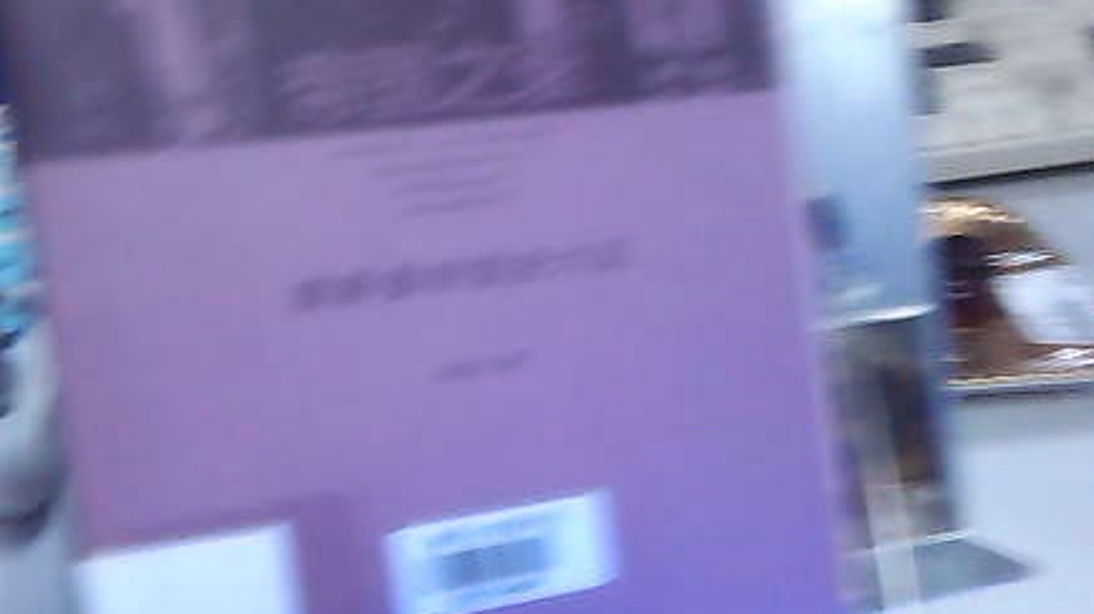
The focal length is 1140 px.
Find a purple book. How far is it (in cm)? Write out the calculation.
Pixel: (433, 329)
Edges: (44, 244), (780, 143)
Span in pixels = √((780 - 44)² + (244 - 143)²) = 743 px
Real span ≈ 13.5 cm
Depth = focal length × real span / span in pixels = 1140 × 13.5 / 743 = 20.7 cm
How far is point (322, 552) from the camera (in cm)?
20.4
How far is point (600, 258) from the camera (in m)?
0.21
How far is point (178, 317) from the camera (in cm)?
19.7
